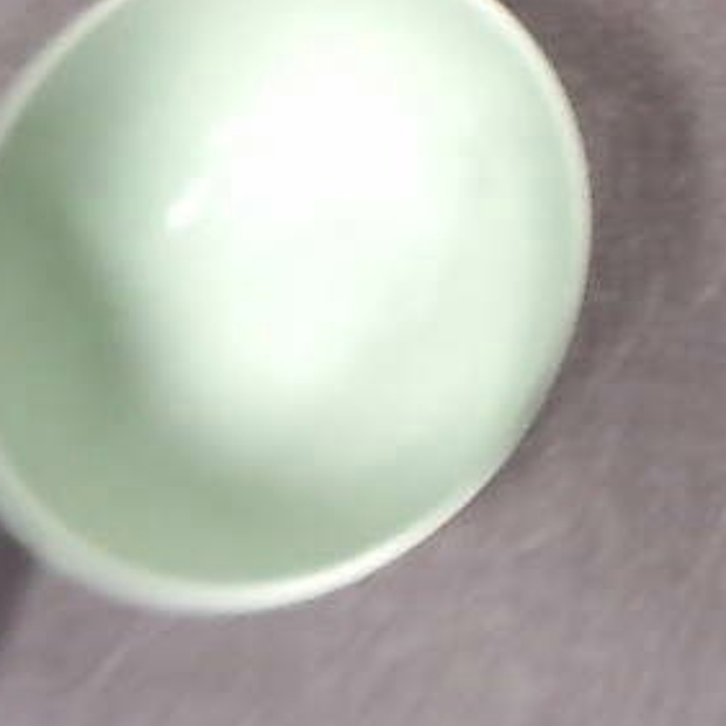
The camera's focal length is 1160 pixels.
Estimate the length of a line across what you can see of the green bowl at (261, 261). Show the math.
Physical size ≈ 13.9 cm
Opposite edges: (7, 524), (513, 18)
Apparent size = sqrt((513 - 7)^2 + (524 - 18)^2) = 716 px
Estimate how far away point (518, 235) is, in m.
0.246
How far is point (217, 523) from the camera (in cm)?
25.0
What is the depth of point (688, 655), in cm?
24.3
